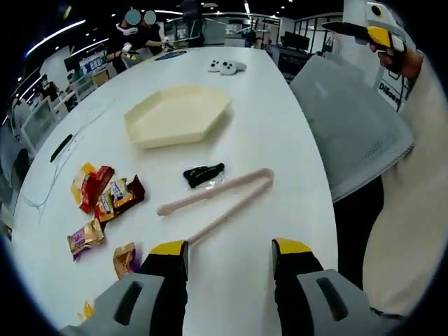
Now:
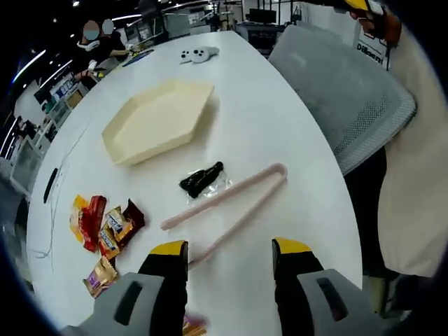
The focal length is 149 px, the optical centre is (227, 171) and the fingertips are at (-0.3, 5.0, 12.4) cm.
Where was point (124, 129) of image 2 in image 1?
[146, 117]
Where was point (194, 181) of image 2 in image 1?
[196, 173]
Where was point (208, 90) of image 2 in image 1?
[228, 101]
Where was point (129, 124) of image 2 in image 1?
[152, 113]
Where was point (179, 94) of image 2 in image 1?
[201, 98]
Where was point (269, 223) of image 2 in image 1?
[250, 220]
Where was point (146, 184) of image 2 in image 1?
[154, 167]
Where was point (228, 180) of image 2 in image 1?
[225, 180]
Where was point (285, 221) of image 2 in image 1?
[265, 221]
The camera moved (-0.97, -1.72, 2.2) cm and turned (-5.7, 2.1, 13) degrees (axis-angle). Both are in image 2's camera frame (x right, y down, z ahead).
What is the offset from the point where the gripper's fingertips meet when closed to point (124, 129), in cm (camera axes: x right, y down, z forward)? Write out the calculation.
In image 1: (146, 117)
Lens distortion: too large to triangulate
Estimated depth ≈ 22.4 cm
Right of the camera ≈ -19.4 cm
Down from the camera ≈ -8.0 cm
Offset = (right, down, depth) − fingertips = (-19.4, -8.0, 22.4) − (-0.3, 5.0, 12.4) = (-19.1, -13.0, 10.0) cm
Is that point where the fingertips would close? no
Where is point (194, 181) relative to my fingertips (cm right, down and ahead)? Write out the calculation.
In image 1: (196, 173)
Lens distortion: small
With the camera's turn undone = (196, 173) rotated by (5.7, -2.1, -13) degrees = (190, 166)
Parallax in y = 166 − 181 = -15 px
Pixels from centre = 166 − 171 = -5 px
Depth = (focal length × move down − pixels from centre × move ahead) / parallax = (149 × (-1.72) − (-5) × 2.2) / (-15) = (-256.28 − (-11)) / (-15) = -245.28 / (-15) = 16.4 cm
Right of the camera = (x − centre x) × depth / focal length = (194 − 227) × 16.4 / 149 = -3.6 cm
Down from the camera = (y − centre y) × depth / focal length = (181 − 171) × 16.4 / 149 = 1.1 cm
Offset = (right, down, depth) − fingertips = (-3.6, 1.1, 16.4) − (-0.3, 5.0, 12.4) = (-3.3, -3.9, 4.0) cm
Is that point where the fingertips would close? no
